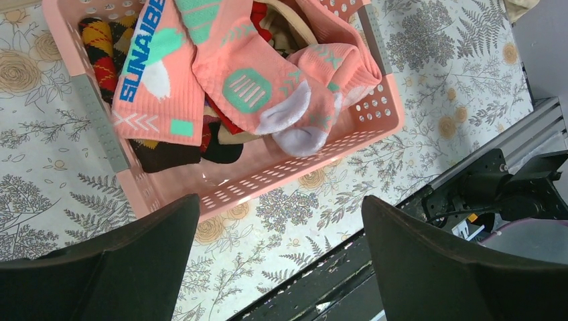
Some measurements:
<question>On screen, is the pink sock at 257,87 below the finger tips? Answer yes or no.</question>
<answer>No.</answer>
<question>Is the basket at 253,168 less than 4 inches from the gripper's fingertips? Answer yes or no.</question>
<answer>No.</answer>
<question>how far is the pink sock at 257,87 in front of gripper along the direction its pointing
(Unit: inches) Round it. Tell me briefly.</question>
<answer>Approx. 7 inches.</answer>
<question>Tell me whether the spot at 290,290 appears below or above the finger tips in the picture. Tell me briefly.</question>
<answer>In the picture, the spot at 290,290 is below the finger tips.</answer>
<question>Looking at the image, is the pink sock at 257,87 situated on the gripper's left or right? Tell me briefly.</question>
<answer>That's left.</answer>
